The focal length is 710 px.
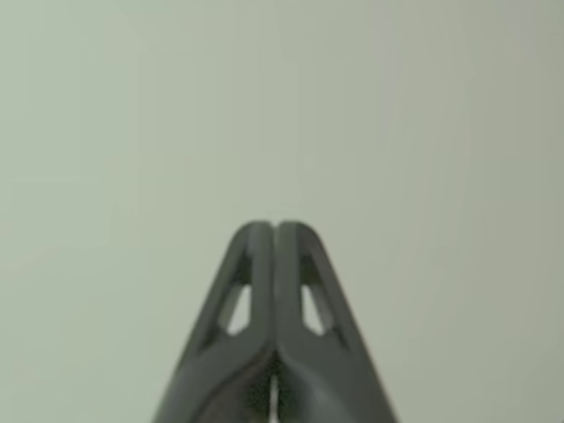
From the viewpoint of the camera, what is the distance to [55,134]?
2.441 feet

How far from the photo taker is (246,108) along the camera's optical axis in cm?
72.7

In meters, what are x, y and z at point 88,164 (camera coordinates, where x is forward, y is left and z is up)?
(0.762, 0.210, 0.052)

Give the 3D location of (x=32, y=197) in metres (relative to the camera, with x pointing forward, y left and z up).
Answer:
(0.782, 0.279, 0.017)

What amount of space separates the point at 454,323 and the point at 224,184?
1.102 ft

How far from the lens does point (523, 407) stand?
0.939 meters

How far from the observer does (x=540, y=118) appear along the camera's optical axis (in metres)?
0.728

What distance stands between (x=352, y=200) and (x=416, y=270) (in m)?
0.124

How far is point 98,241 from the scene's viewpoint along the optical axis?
812 millimetres

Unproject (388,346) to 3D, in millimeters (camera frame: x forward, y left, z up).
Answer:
(885, -133, -169)

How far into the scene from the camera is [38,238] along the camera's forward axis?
2.658ft

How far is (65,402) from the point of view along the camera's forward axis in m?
0.941

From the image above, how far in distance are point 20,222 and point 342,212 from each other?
1.197 ft

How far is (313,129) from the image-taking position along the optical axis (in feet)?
2.422

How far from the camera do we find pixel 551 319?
0.862 meters

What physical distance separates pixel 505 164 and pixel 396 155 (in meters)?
0.119
